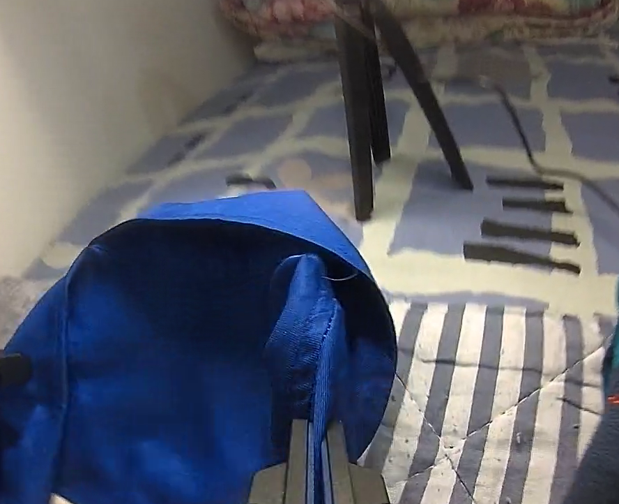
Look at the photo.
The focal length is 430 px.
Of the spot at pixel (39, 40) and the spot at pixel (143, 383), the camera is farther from the spot at pixel (39, 40).
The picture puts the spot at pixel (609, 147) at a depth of 0.325 m.
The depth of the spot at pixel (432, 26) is 0.649 m.
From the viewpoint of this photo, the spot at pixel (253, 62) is 0.879 m away.
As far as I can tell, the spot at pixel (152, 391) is 0.198 m from the camera.
